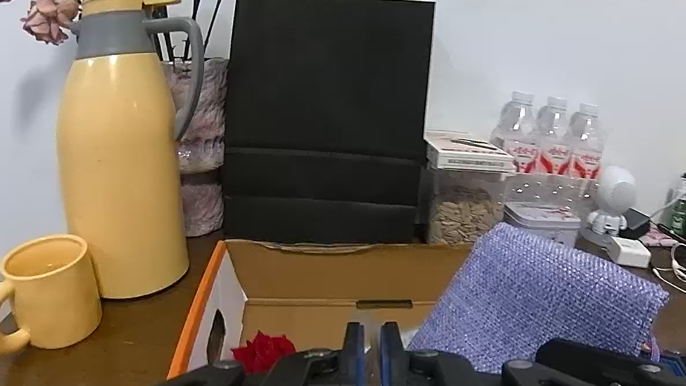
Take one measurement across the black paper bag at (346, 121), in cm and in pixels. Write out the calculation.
True size ≈ 25.2 cm
Opposite edges: (224, 116), (424, 125)
Size in pixels = √((424 - 224)² + (125 - 116)²) = 200 px
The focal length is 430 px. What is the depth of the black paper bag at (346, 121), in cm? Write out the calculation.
Depth = focal length · true size / size in pixels = 430 · 25.2 / 200 = 54.2 cm
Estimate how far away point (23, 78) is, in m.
0.54
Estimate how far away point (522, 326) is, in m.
0.17
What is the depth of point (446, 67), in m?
0.61
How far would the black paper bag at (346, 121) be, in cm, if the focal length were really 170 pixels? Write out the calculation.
Depth = focal length · true size / size in pixels = 170 · 25.2 / 200 = 21.4 cm
